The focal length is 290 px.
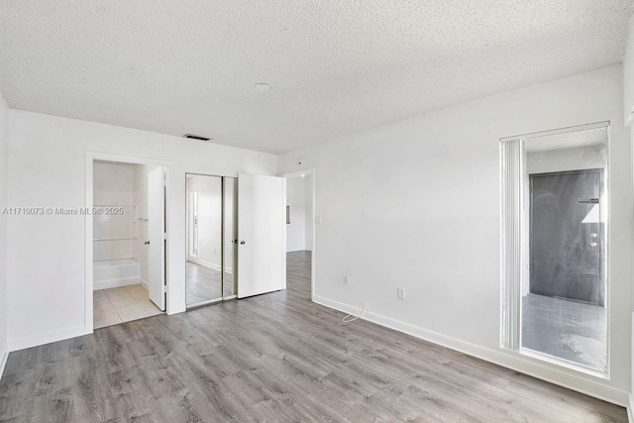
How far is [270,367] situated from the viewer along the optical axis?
2693 mm

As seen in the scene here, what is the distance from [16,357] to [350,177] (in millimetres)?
4123

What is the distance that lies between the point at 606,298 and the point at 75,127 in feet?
17.9

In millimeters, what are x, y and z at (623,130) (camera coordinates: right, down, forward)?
(2244, -595, 2152)

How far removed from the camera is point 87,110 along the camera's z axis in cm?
313

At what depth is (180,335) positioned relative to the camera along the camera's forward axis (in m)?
3.40

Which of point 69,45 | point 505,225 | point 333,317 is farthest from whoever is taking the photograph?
point 333,317

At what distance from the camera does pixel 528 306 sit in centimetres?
276

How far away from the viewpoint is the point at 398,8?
1.58m

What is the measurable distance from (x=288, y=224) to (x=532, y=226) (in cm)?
833

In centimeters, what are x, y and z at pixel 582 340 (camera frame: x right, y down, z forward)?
(226, 109, 249)

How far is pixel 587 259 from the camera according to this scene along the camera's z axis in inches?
96.7

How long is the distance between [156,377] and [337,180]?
311cm

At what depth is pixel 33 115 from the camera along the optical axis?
3.18 m

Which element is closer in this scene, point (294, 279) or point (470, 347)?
point (470, 347)

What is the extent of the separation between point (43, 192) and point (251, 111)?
8.02 feet

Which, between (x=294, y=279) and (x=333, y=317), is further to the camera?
(x=294, y=279)

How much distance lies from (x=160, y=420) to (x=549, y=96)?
388 centimetres

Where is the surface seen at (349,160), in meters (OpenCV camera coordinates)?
(0.46, -0.72, 4.16)

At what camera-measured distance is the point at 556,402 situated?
7.17ft

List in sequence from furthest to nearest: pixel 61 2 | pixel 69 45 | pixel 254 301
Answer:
pixel 254 301, pixel 69 45, pixel 61 2

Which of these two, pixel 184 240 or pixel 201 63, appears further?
pixel 184 240

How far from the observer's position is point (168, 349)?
3.05m
